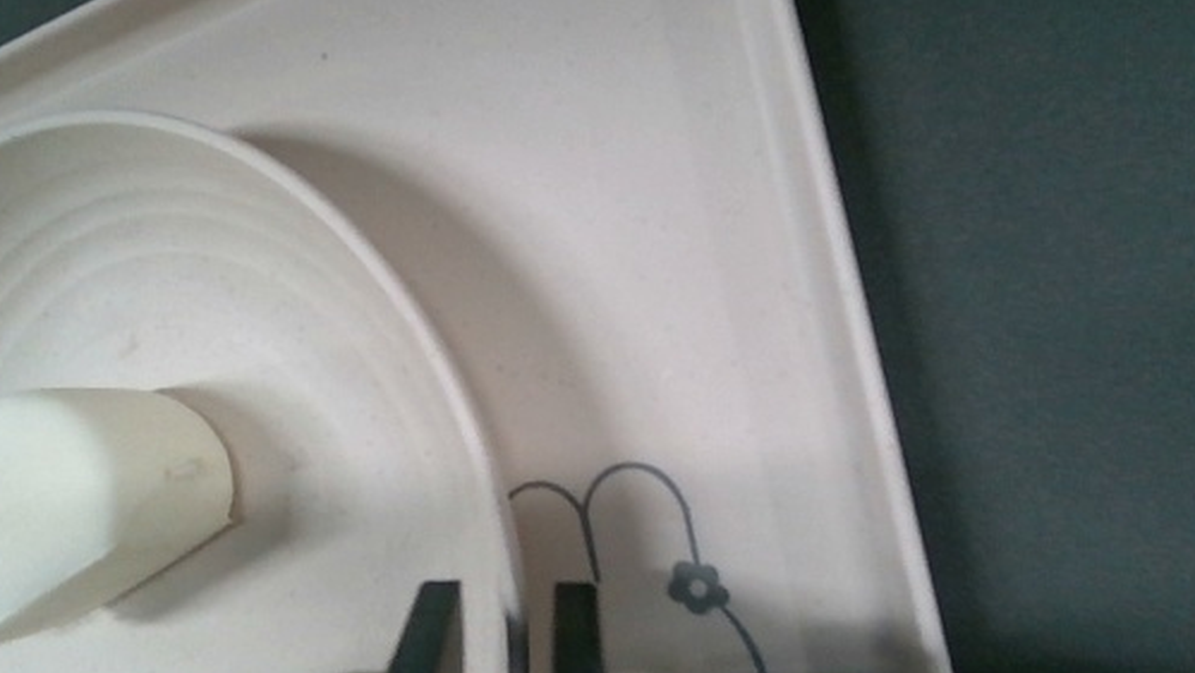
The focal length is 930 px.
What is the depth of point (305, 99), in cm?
19.4
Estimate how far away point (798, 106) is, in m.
0.152
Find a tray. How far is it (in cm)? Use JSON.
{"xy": [686, 178], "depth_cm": 16.1}
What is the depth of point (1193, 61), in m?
0.137
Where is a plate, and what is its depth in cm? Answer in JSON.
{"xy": [132, 250], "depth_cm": 20.6}
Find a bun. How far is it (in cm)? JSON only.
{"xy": [61, 513], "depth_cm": 16.8}
